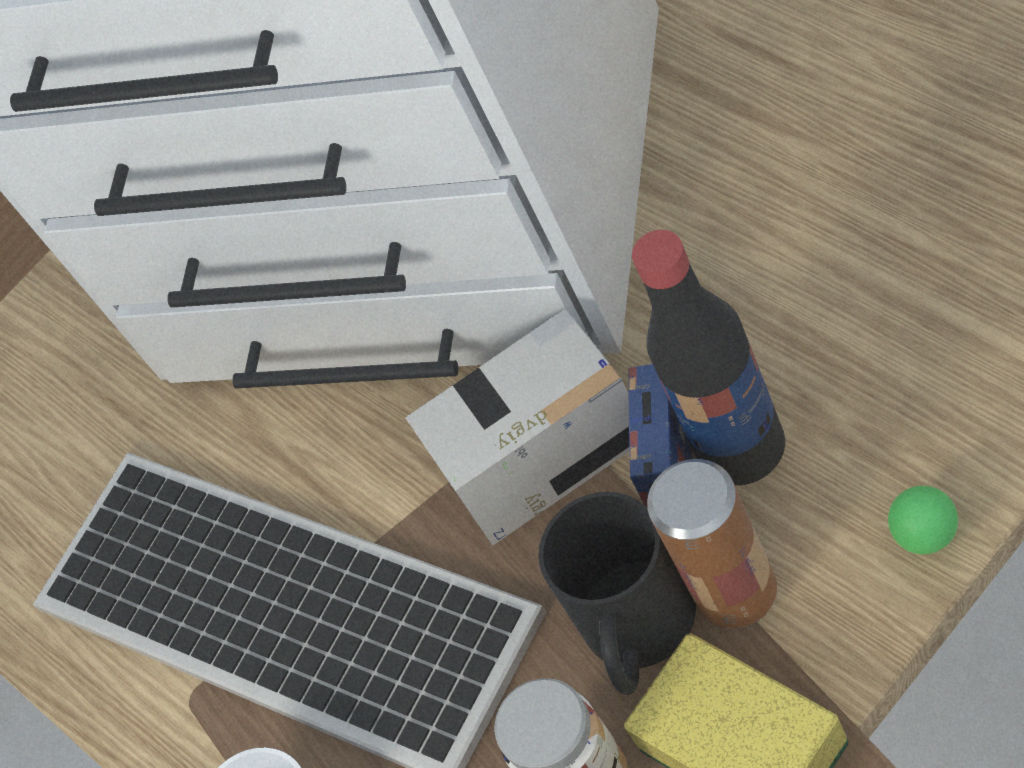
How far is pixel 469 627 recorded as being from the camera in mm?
1355

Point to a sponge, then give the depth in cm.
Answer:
(730,716), 124.2 cm

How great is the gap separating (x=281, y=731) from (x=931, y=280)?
0.53 meters

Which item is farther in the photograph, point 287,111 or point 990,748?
point 990,748

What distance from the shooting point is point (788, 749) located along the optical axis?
1220 mm

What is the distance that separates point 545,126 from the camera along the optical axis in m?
1.31

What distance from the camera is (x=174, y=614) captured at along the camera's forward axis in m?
1.43

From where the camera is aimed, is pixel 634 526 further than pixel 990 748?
No

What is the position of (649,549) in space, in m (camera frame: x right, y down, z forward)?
(0.088, 0.106, 1.335)

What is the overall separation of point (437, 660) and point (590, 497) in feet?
0.53

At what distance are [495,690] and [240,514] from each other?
0.798ft

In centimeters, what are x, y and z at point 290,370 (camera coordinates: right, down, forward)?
(-15.4, -0.9, 145.2)

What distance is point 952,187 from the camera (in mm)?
1440

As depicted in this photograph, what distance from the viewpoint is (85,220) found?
4.527 ft

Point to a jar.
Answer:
(553, 729)

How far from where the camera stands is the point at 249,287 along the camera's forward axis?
4.462 ft

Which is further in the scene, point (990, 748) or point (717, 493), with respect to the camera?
point (990, 748)

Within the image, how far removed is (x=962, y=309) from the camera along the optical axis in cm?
138.8

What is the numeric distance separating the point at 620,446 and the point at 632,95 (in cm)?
28.1
